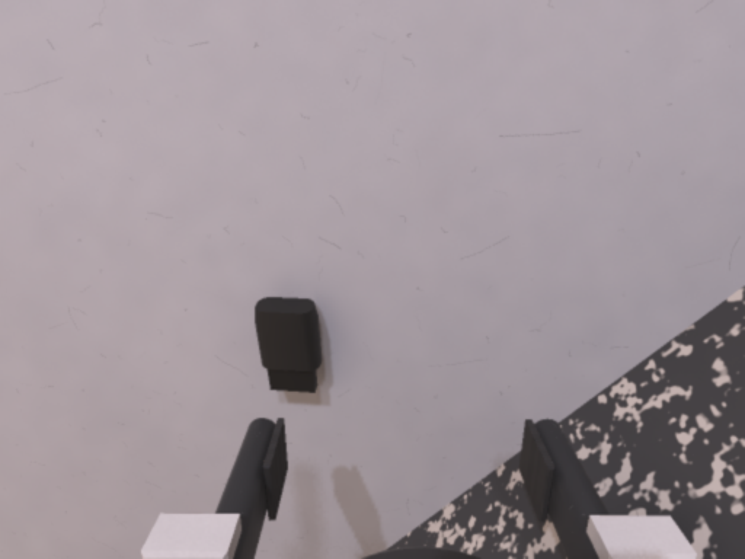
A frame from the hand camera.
how far up or down should you move the gripper, in its own frame, to line up on pixel 157,53 in m? Roughly is fine. Answer in a sentence. Relative to where the jaws point in the wrist view, pixel 157,53 is 0.13 metres up.
How far do the fingertips need to slide left or right to match up with the plug in m? Roughly is fine. Answer in a sentence. The sideways correction needed to align the end effector with the plug is 0.04 metres left.
Need depth of the plug from the camera. In m, please. Roughly is fine. Answer in a sentence. The camera sees the plug at a depth of 0.19 metres.
For alignment with pixel 157,53, would you move the gripper left or right? Answer in a sentence. Relative to the gripper, pixel 157,53 is on the left.
Distance of pixel 560,69 from the lens in m? Roughly is fine. Answer in a sentence. In this image, the depth of pixel 560,69 is roughly 0.14 metres.
